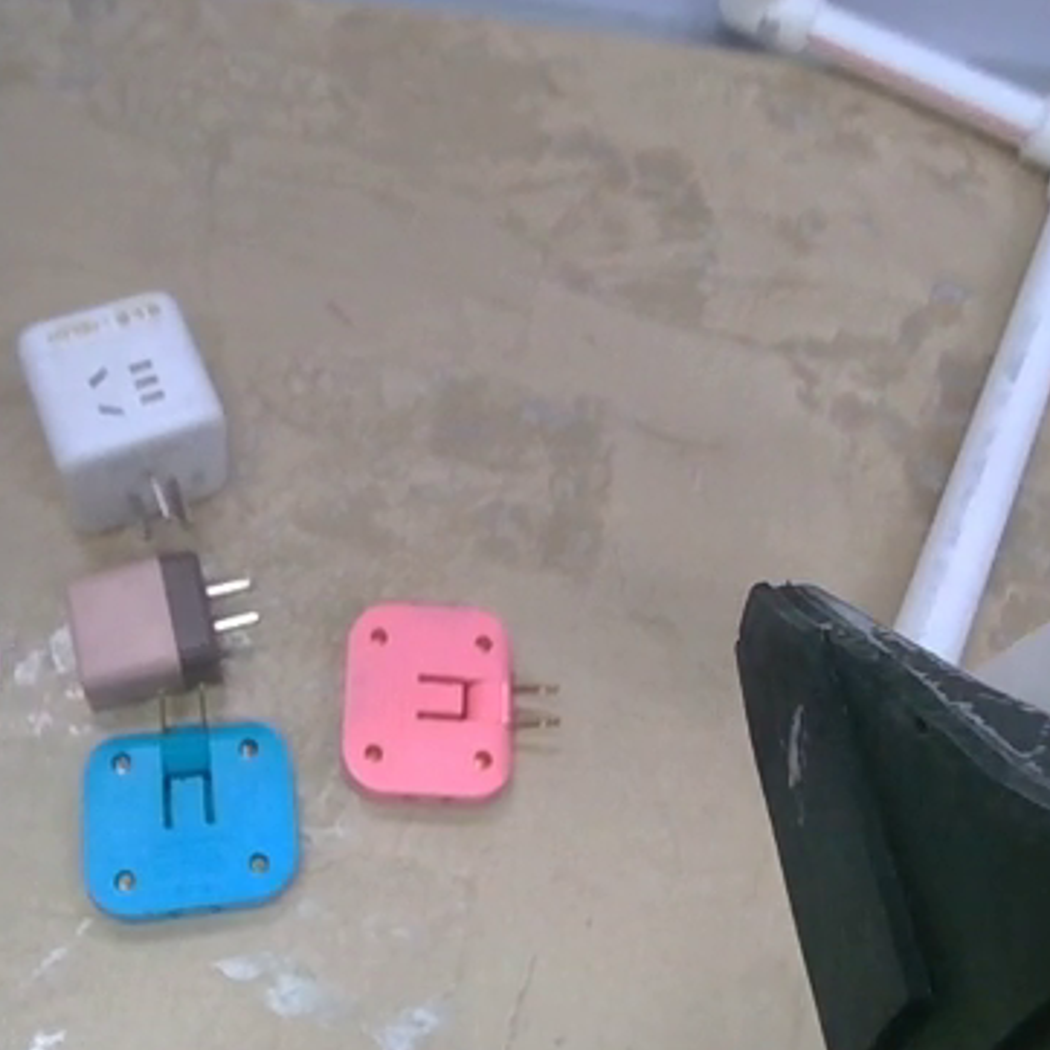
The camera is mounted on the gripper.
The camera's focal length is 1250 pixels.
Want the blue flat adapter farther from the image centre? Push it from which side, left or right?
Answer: right
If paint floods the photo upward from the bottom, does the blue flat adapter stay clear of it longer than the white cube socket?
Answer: no
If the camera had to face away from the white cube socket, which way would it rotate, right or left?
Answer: right
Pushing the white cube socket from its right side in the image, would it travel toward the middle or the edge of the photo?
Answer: the edge
